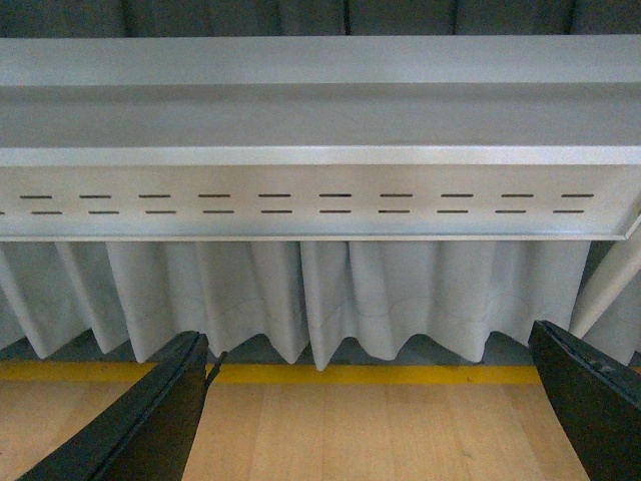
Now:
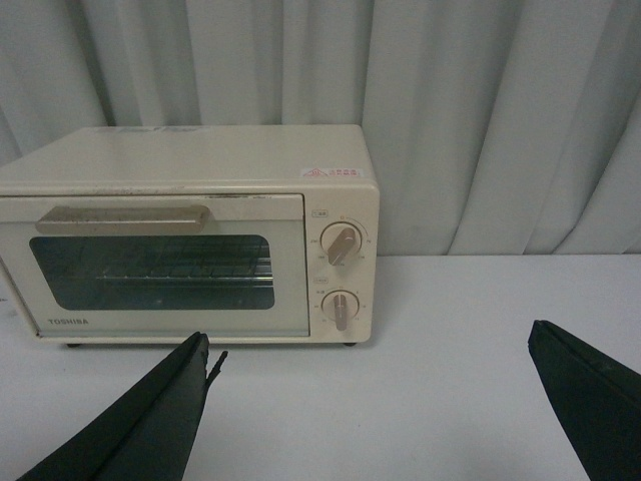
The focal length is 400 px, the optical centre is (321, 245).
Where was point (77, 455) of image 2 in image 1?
on the gripper
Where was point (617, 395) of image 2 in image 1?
on the gripper
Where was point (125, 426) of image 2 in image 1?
on the gripper
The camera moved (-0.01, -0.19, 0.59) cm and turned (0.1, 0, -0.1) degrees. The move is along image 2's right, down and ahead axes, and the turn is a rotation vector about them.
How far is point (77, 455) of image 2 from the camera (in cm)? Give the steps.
In image 1: it moves with the camera, so can't triangulate
Estimated depth ≈ 6.3 cm
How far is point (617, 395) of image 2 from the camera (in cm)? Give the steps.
In image 1: it moves with the camera, so can't triangulate
Estimated depth ≈ 7.3 cm
